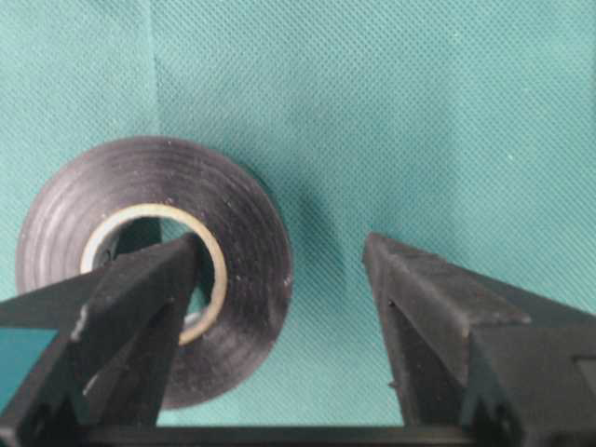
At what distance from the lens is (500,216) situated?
0.549ft

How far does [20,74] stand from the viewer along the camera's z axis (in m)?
0.17

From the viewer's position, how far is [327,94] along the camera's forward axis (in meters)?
0.17

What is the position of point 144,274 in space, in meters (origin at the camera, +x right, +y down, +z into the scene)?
(-0.030, 0.008, 0.120)

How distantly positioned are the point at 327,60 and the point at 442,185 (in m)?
0.05

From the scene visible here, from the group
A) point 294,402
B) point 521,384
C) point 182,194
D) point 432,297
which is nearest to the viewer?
point 521,384

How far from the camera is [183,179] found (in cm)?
15.0

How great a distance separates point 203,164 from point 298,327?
5.4 centimetres

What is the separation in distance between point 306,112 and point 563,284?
86 millimetres

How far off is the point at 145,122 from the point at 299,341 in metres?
0.07

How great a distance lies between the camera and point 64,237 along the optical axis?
151mm

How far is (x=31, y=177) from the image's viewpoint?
0.551 feet

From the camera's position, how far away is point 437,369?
0.12 m

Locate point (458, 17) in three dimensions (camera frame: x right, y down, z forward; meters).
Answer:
(0.044, -0.058, 0.162)

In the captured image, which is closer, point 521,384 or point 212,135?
point 521,384

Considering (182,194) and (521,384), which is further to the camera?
(182,194)

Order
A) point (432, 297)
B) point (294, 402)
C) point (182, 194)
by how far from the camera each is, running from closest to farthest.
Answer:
point (432, 297) → point (182, 194) → point (294, 402)

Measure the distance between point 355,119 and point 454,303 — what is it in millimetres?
78

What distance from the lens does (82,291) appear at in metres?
0.11

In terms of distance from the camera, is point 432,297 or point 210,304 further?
point 210,304

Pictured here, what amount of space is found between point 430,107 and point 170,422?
11.5 centimetres

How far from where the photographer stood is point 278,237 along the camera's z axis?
0.505 ft

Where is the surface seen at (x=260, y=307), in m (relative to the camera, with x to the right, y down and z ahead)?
(-0.009, 0.019, 0.153)
